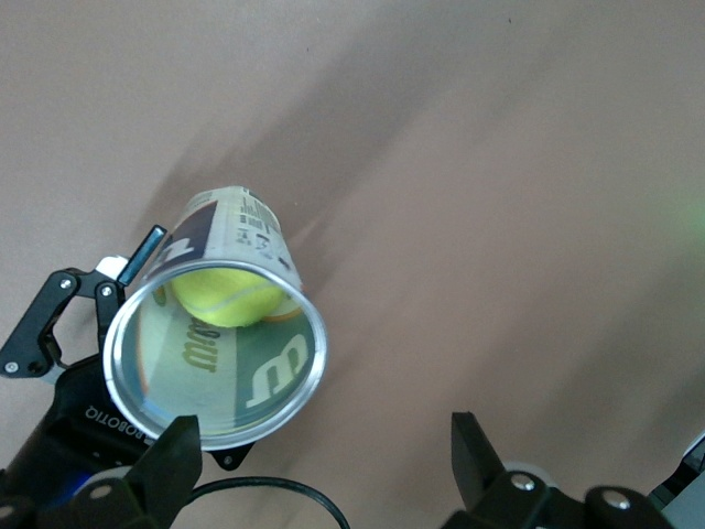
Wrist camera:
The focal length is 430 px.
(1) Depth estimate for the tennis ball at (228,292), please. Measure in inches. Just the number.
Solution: 8.2
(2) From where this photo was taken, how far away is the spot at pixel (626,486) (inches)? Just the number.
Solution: 22.8
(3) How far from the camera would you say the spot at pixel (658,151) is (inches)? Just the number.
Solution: 16.5
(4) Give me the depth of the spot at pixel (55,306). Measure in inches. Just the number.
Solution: 8.1
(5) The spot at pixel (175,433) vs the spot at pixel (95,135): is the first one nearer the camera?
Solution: Yes
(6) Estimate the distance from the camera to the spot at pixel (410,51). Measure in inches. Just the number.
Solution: 13.0
